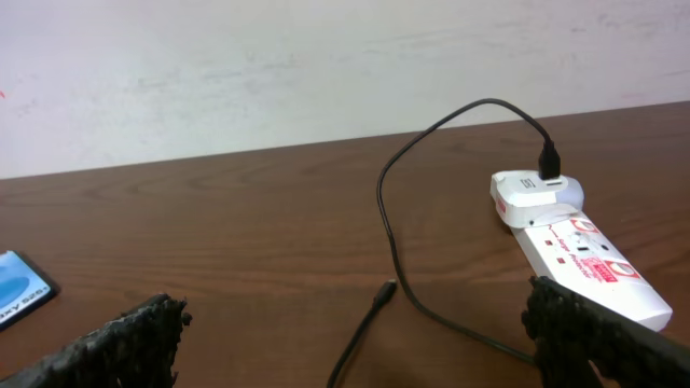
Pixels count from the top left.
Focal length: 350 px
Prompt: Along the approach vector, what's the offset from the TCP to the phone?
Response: 22.5cm

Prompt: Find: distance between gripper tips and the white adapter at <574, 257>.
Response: 26.4cm

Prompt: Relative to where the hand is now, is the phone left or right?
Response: Left

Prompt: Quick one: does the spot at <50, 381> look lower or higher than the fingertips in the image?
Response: Lower

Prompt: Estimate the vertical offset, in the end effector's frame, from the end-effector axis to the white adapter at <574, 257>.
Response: Down 9.3cm

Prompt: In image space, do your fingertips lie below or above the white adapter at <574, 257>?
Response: Below

